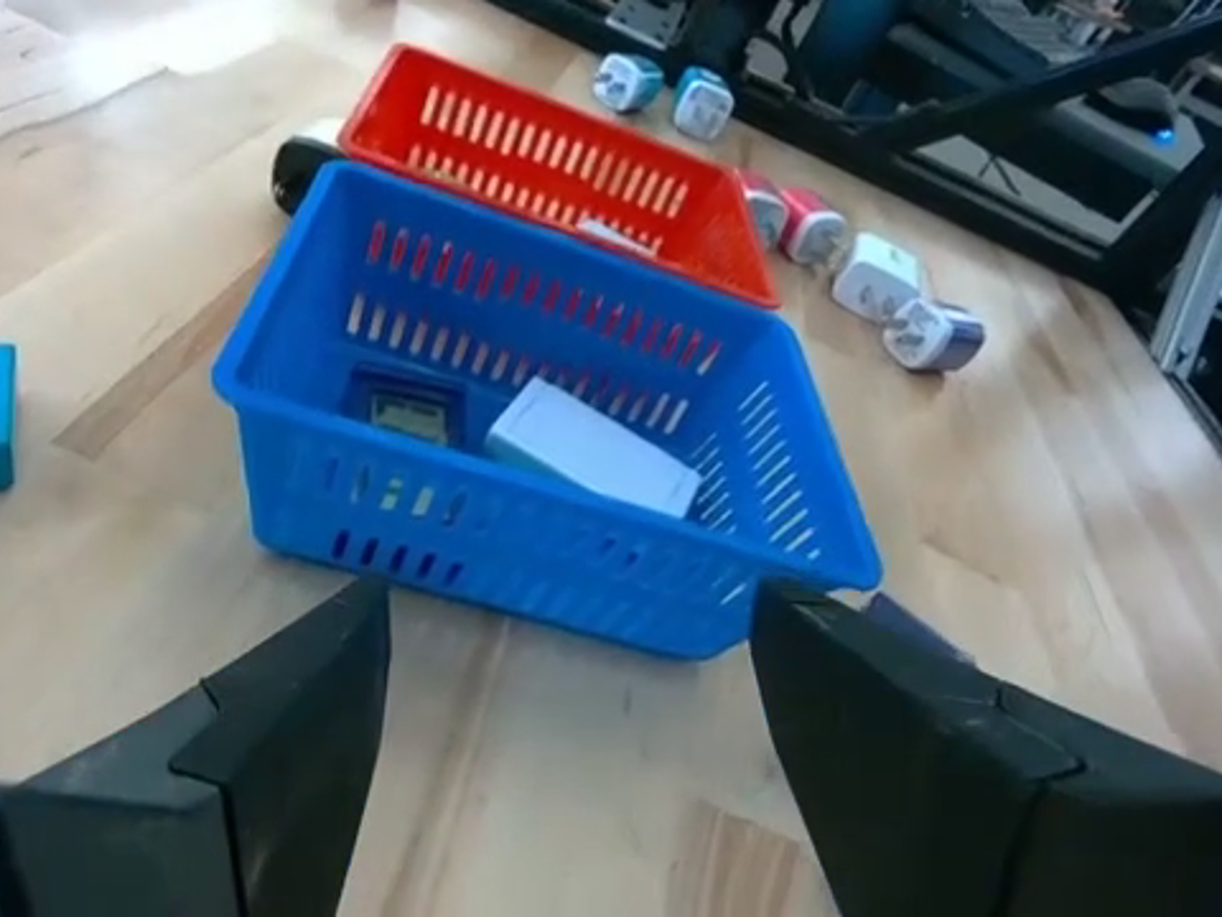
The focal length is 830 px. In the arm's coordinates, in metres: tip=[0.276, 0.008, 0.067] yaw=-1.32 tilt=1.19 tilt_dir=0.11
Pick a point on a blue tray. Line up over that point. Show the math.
Blue tray: pixel (546, 574)
Where the gripper would land: (411, 854)
Offset right in the image ~ 0.021 m
Offset up in the image ~ 0.057 m
Image right, in the arm's axes = (cos(yaw), sin(yaw)) = (cos(-1.32), sin(-1.32)) = (0.248, -0.969)
Image up, in the arm's axes = (-sin(yaw), cos(yaw)) = (0.969, 0.248)
Move = offset right * image right + offset up * image up = 0.021 * (0.248, -0.969) + 0.057 * (0.969, 0.248) = (0.060, -0.006) m
Target = tip + move = (0.276, 0.008) + (0.060, -0.006) = (0.336, 0.002) m
Length of the move = sqrt(0.060**2 + (-0.006)**2) = 0.060 m
Lined up before moving (within 0.02 m)? 0.060 >= 0.02, so no
